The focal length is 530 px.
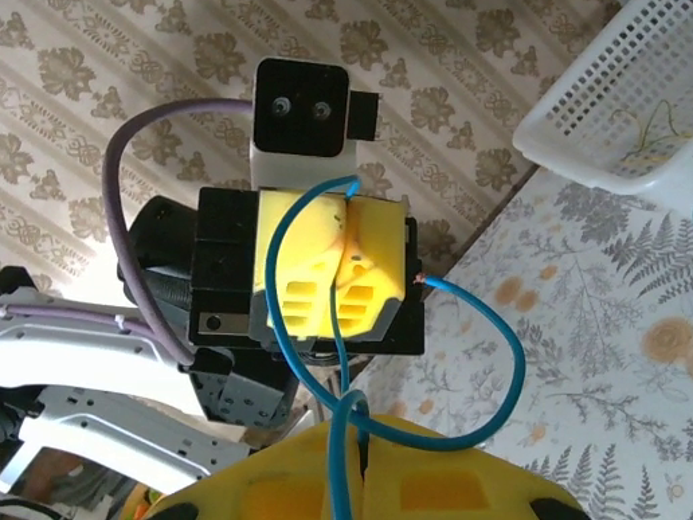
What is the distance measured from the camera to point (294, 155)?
0.23 meters

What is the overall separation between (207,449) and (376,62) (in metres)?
0.53

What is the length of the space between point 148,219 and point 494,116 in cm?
61.3

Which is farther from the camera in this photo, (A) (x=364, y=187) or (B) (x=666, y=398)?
(A) (x=364, y=187)

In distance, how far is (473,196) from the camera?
2.631 feet

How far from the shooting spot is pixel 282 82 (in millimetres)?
227

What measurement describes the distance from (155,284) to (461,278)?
499mm

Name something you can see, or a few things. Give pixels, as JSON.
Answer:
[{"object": "thin blue cable", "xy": [521, 367]}]

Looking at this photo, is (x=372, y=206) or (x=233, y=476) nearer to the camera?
(x=233, y=476)

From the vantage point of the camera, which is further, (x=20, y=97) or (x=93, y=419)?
(x=20, y=97)

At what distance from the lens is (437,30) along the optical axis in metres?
0.72

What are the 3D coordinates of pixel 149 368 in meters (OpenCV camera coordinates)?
(-0.130, 0.071, 0.349)

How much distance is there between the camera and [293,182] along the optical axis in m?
0.24

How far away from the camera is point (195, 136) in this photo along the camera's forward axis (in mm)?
718

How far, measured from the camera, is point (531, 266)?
1.967 feet

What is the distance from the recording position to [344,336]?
19.7 centimetres

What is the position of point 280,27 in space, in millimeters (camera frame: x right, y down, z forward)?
(-89, -311, 691)
